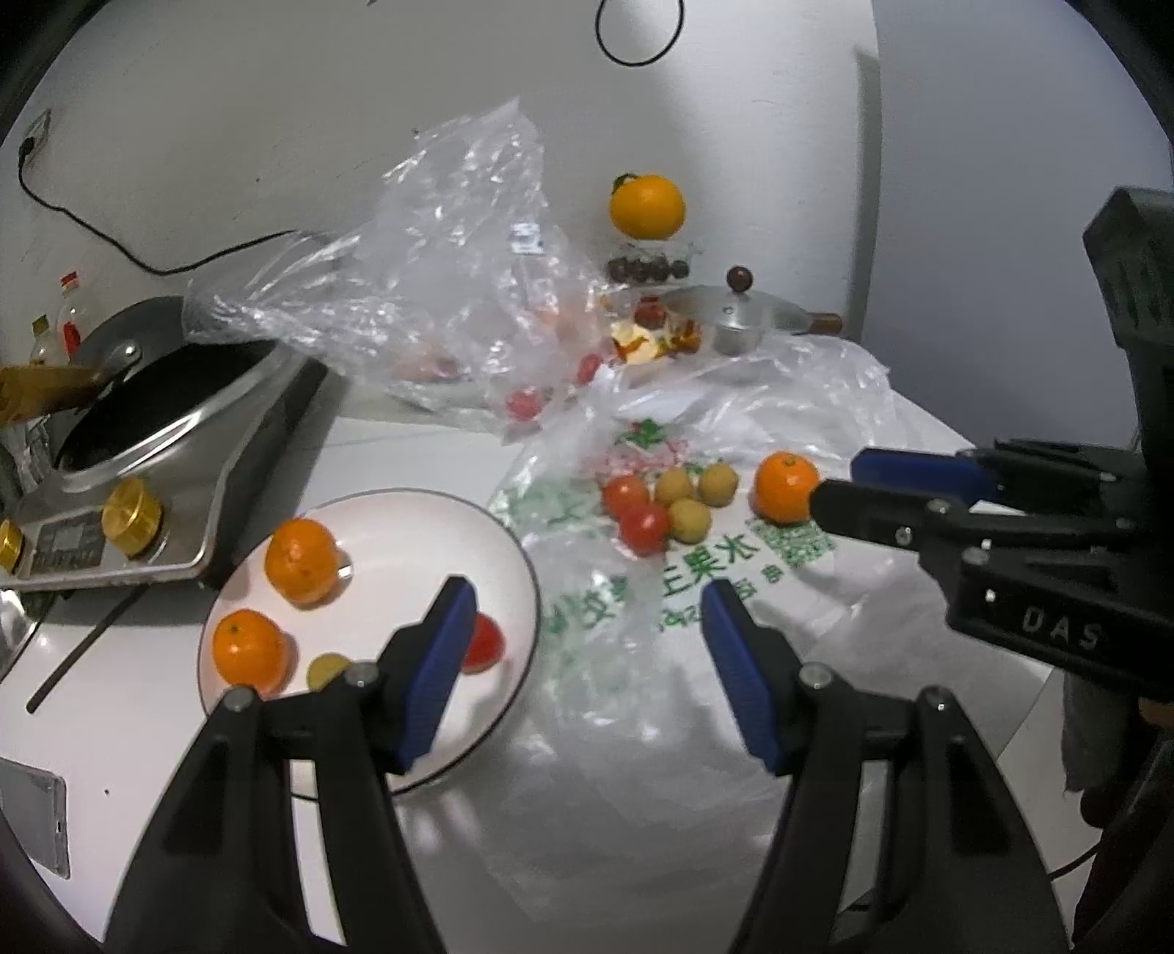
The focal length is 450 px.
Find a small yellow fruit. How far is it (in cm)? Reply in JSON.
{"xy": [690, 518], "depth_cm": 24.4}
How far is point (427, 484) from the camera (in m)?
0.31
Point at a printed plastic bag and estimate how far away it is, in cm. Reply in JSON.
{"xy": [458, 303], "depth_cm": 31.7}
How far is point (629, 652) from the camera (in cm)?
19.4
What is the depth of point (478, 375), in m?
0.34
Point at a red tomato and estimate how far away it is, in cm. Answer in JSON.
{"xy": [486, 647], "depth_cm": 17.3}
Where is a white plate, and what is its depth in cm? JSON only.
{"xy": [405, 541], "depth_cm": 23.8}
